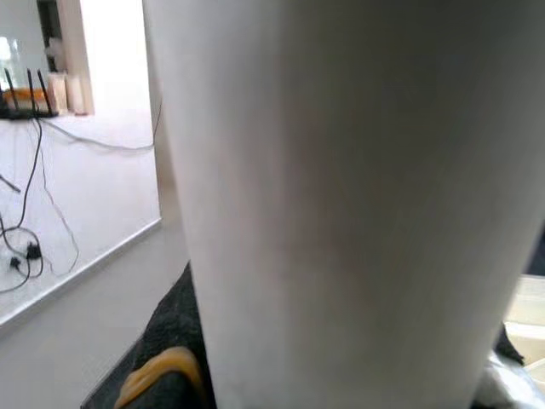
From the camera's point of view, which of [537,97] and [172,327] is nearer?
[537,97]

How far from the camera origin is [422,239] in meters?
0.05

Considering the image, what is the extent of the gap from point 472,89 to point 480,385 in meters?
0.05

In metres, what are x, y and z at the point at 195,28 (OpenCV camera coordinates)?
(-0.011, -0.024, 0.048)

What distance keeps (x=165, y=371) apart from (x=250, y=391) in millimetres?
16

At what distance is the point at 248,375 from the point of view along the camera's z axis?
2.53 inches

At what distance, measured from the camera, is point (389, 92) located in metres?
0.04

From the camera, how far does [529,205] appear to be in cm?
5.2

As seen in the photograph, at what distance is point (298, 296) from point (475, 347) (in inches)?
1.32

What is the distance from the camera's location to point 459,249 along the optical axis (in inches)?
2.02

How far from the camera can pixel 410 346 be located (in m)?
0.06

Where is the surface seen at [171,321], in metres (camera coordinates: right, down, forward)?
(-0.021, 0.025, 0.071)

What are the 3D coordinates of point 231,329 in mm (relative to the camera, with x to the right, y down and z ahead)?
(-7, 23, 62)

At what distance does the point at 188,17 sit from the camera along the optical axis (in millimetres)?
48

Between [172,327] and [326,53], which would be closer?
[326,53]

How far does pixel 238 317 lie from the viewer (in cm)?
6.1

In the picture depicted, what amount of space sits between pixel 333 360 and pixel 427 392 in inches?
0.75

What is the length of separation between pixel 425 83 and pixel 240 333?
0.05 m

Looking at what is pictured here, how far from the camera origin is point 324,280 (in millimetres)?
54

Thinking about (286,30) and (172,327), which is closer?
(286,30)

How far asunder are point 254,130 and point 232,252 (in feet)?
0.07
